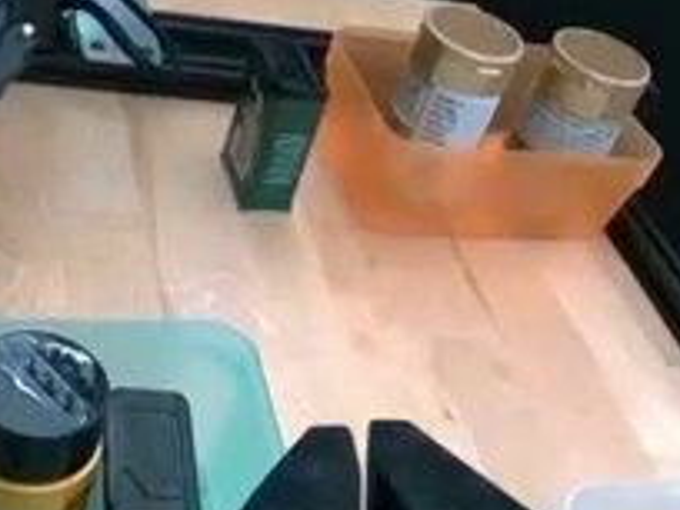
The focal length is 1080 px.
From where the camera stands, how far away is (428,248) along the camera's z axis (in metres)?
0.631

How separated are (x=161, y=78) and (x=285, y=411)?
10.15 inches

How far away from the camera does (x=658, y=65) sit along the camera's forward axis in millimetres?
1526

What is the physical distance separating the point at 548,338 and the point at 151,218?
22.6 centimetres

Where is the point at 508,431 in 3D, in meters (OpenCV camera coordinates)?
(0.081, 0.087, 0.538)

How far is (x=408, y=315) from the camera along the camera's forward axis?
582 mm

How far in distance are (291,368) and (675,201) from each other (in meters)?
1.306

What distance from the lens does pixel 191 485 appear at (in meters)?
0.349

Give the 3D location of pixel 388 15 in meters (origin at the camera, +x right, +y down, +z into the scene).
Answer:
(0.034, -0.182, 0.831)

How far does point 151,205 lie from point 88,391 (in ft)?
0.886

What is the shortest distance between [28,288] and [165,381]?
115 mm

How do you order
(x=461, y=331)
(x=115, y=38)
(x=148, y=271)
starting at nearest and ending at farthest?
1. (x=148, y=271)
2. (x=461, y=331)
3. (x=115, y=38)

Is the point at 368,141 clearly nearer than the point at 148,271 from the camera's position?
No

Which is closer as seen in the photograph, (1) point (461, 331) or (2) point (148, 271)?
(2) point (148, 271)

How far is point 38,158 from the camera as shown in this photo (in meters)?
0.589

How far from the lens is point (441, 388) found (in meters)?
0.546

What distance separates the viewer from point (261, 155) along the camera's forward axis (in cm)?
58.7

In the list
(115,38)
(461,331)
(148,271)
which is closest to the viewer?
(148,271)

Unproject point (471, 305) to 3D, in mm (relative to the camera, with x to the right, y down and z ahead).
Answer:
(71, 28, 606)

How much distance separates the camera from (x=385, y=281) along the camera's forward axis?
23.55 inches

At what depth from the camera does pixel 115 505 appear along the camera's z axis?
334mm

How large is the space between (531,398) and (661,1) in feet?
3.375
